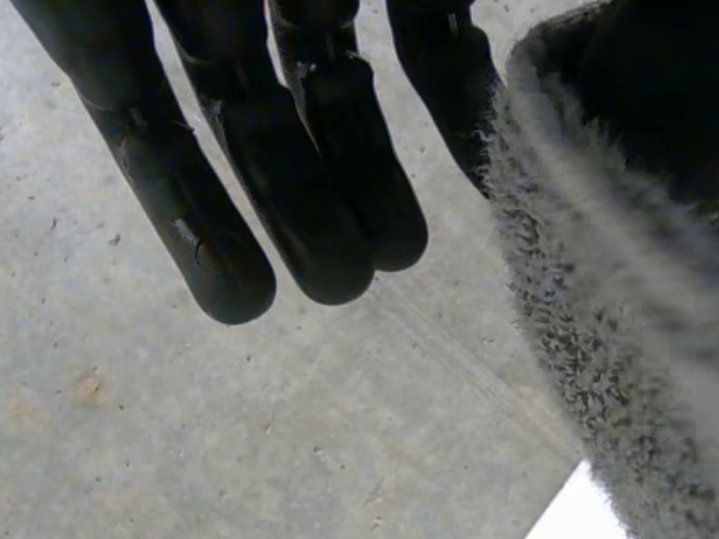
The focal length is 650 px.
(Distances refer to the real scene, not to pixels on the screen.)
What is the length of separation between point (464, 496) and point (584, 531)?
0.128 meters

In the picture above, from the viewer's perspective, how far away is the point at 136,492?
0.591m

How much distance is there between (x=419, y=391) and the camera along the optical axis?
63.1cm

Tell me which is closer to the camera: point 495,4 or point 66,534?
point 66,534

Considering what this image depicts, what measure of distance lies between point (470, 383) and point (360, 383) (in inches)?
4.35

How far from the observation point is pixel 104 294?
24.82 inches

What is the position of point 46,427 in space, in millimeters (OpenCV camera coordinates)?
(-283, 144, 599)

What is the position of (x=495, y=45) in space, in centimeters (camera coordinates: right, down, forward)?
(15.1, -24.7, 72.1)

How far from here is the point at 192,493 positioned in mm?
594

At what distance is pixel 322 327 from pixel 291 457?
12.8cm

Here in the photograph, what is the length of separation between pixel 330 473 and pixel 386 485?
55 millimetres

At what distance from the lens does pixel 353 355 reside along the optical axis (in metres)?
0.634

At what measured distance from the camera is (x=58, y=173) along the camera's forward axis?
2.145 ft

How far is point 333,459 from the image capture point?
0.610 metres

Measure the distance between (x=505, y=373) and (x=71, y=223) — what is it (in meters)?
0.448

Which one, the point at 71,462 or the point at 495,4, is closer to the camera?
the point at 71,462

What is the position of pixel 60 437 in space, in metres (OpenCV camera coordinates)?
(-0.271, 0.153, 0.598)

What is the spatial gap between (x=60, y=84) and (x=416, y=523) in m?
0.555

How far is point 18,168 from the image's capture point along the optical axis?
2.139 ft

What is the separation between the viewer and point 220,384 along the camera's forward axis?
2.029 ft
